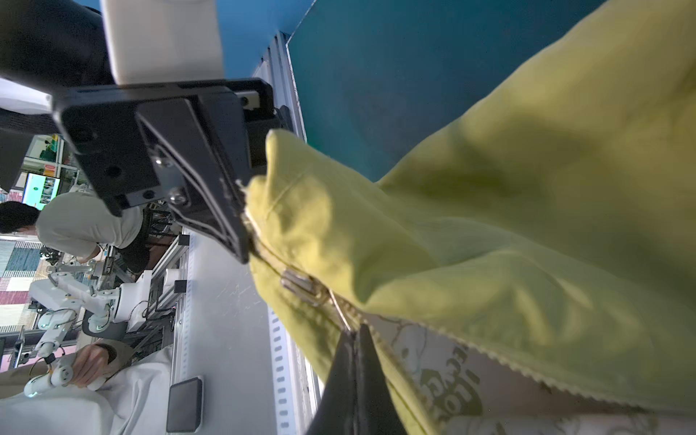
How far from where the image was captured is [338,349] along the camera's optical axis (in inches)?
3.26

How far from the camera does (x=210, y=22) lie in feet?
0.416

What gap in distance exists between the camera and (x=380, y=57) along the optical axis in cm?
30.6

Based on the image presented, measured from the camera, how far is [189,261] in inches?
25.55

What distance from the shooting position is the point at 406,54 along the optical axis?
278 mm

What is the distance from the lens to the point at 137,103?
0.111 m

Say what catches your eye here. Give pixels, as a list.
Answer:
- zip slider (301, 286)
- teeth (527, 371)

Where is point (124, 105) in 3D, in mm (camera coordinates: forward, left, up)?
(111, 103, 40)

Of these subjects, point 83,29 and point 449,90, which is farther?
point 449,90

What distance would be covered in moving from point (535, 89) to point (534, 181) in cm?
5.5

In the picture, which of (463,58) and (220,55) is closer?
(220,55)

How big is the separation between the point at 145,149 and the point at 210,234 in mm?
53

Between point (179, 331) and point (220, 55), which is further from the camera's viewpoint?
point (179, 331)

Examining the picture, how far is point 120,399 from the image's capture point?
2.301ft

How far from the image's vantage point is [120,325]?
2.491 feet

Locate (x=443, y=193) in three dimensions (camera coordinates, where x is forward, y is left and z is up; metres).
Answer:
(0.195, -0.074, 0.006)

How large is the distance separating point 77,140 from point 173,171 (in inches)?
1.48

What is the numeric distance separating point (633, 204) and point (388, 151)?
18.4cm
